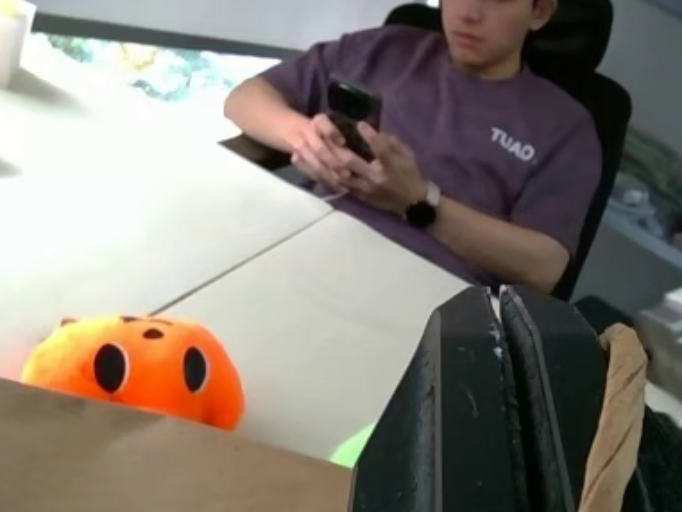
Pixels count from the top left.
- Tell me how far into the scene the spot at pixel x=308, y=185 sits, measured from the camera. Give it in m.
- About 1.064m.
- Need the closer of the spot at pixel x=602, y=167 and the spot at pixel x=545, y=364 to the camera.
- The spot at pixel x=545, y=364 is closest.
- The spot at pixel x=466, y=453 vs the spot at pixel x=398, y=221: is the first one farther from the camera? Write 1 for yes and 0 for no.
- 0
